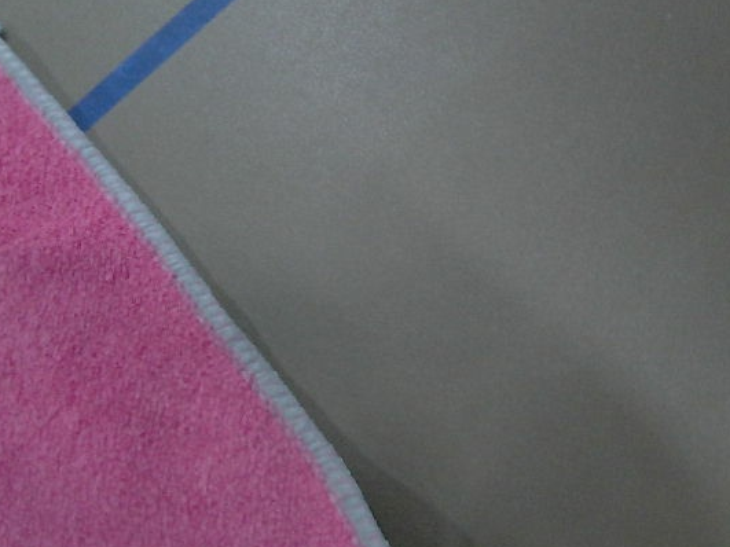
**how far between the surface at (267,118) and the surface at (314,76)
(in cm) A rough figure will do.**
Looks like 2 centimeters.

**Length of the straight line joining the surface at (365,123) and the surface at (631,348)? (in cm) A rough figure will do.**
Close to 9 centimeters.

**Is the surface at (365,123) less than 40 centimeters away from where the picture was taken? (Y/N)**
Y

**Using depth, how far is the surface at (582,510) from the surface at (316,282)? (in cm) A rough figure will do.**
It's about 9 centimeters.

